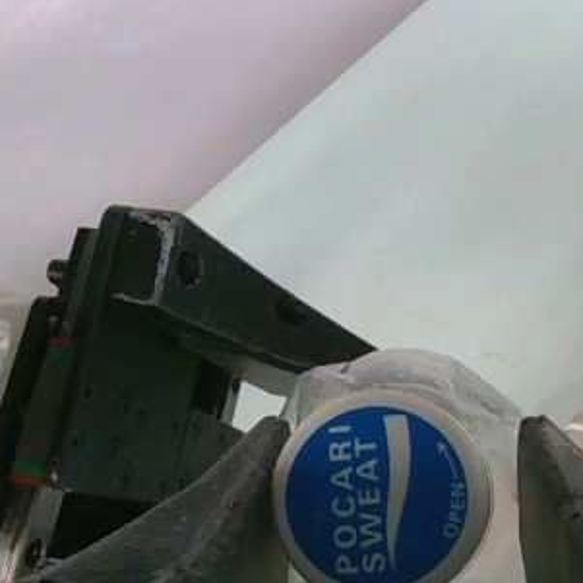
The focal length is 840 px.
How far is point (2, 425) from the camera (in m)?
0.167
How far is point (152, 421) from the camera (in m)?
0.193
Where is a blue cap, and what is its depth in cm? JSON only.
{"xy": [382, 467], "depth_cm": 11.4}
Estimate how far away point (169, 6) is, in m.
0.743
